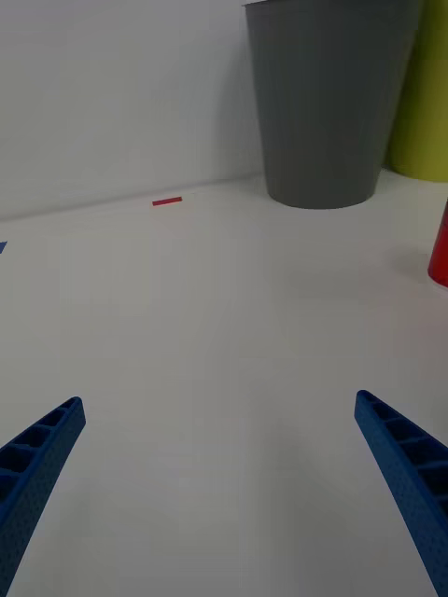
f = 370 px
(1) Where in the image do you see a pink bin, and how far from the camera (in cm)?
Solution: Pink bin not found.
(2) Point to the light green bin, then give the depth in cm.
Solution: (424,88), 46.8 centimeters
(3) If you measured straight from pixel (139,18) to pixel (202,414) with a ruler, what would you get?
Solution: 49.7 centimeters.
